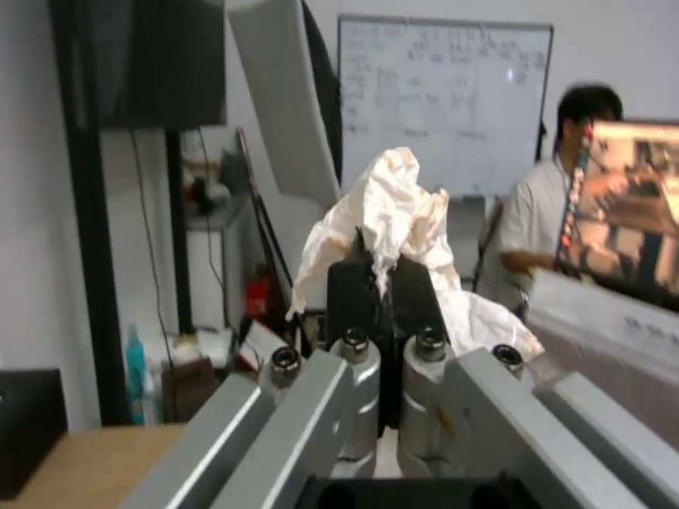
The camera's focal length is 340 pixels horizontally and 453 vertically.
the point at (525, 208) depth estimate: 1.697 metres.
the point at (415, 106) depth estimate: 2.575 metres.
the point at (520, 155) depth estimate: 2.804 metres.
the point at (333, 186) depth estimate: 1.547 metres.
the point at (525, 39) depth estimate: 2.560 metres.
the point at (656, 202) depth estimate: 1.002 metres.
